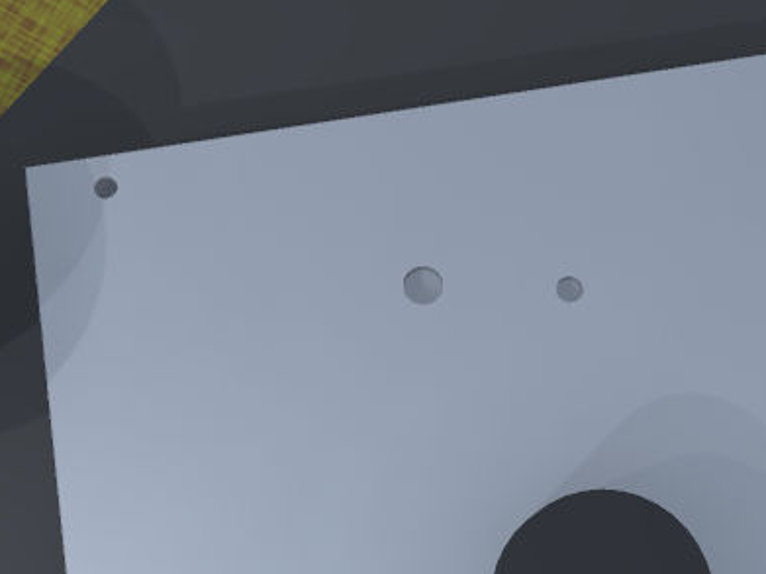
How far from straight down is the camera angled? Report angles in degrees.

15

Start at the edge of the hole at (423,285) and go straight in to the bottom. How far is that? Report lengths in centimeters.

0.4

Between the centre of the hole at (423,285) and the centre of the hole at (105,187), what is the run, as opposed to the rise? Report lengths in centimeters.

8.6

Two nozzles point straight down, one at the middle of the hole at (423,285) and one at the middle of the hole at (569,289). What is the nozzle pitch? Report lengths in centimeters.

3.7

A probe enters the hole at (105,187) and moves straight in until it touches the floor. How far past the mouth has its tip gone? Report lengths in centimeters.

1.1

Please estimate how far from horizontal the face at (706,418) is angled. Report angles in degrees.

0

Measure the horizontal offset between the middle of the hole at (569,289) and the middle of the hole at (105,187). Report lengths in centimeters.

12.2

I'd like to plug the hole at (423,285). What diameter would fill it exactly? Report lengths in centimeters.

1.0

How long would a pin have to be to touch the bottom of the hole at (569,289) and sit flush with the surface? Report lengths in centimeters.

0.3

